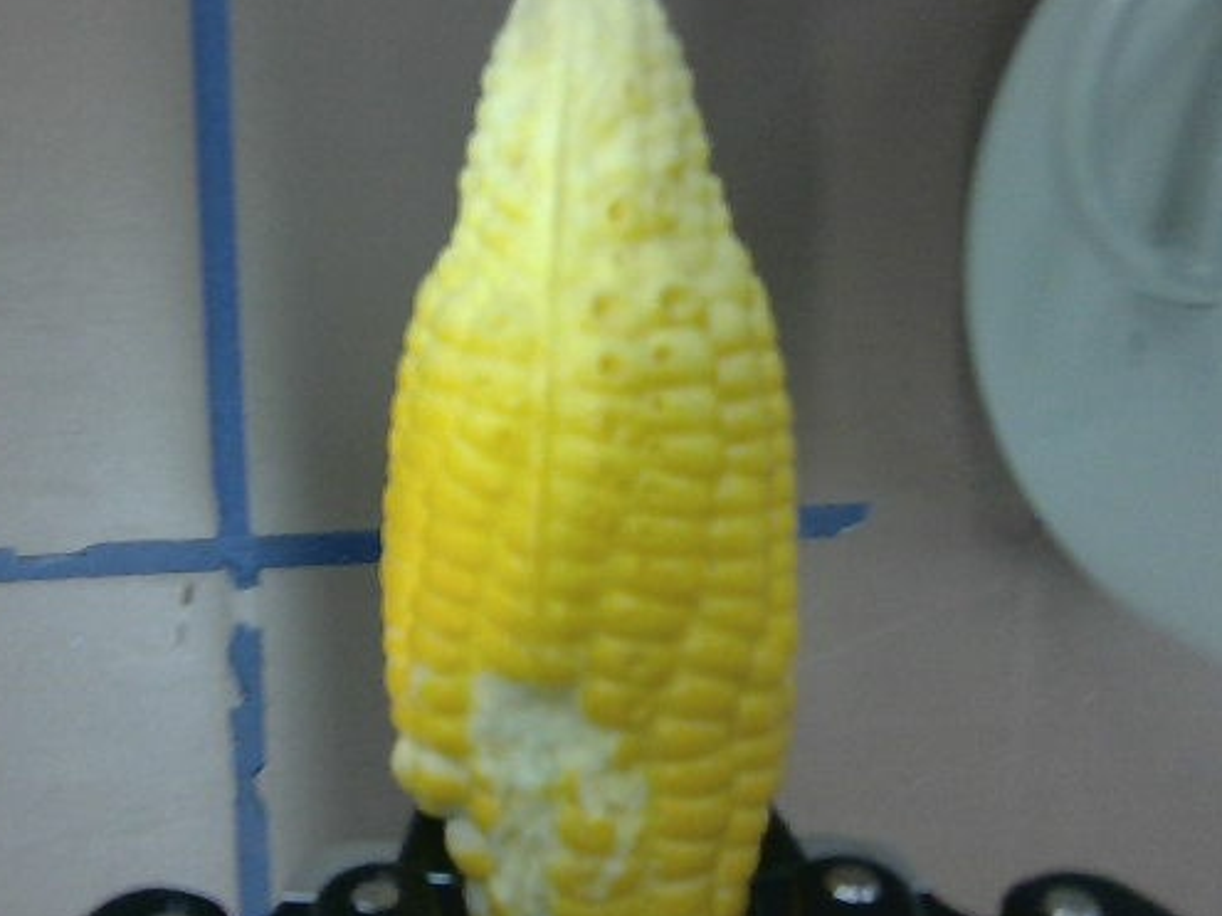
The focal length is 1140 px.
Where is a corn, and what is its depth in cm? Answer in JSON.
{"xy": [588, 509], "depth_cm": 10.9}
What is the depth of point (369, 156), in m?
0.318
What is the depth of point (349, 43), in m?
0.313
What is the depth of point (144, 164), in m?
0.315
